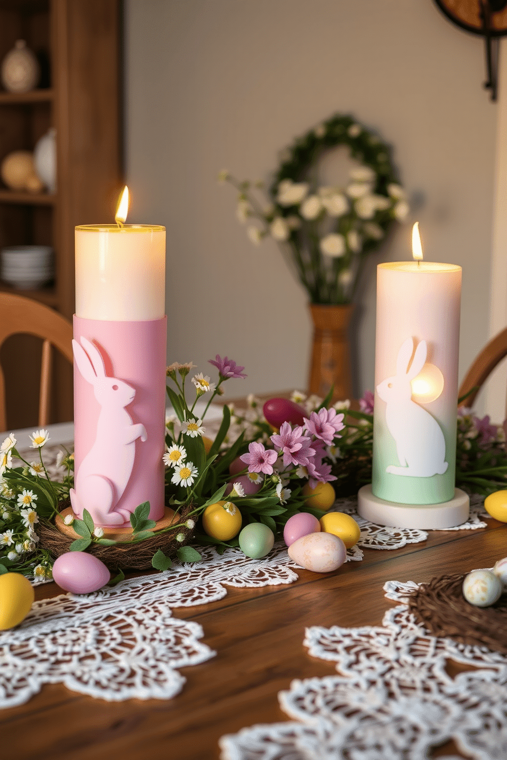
Input: What's the span of the pink bunny candle at (118,371) along its longest direction, in inches? Roughly is fine. Tell me briefly.
Output: 10 in, roughly.
Input: What's the span of the speckled easter egg at (318,552) along its longest direction, in inches? Roughly is fine. Tell me briefly.
Output: 2 in, roughly.
Input: What's the span of the white and green bunny candle at (416,397) along its longest direction, in inches? Roughly is fine. Tell me briefly.
Output: 11 in, roughly.
Input: What's the span of the purple easter egg at (79,572) along its longest direction, in inches? Roughly is fine. Tell me briefly.
Output: 2 in, roughly.
Input: Guess how far the purple easter egg at (79,572) is from the lens. Answer in inches. Roughly is fine. Tell me briefly.
Output: Estimated at 40 in.
Input: Compute the depth of the speckled easter egg at (318,552) in camera coordinates. Answer in inches. Roughly is fine. Tell me briefly.
Output: Looks like 42 in.
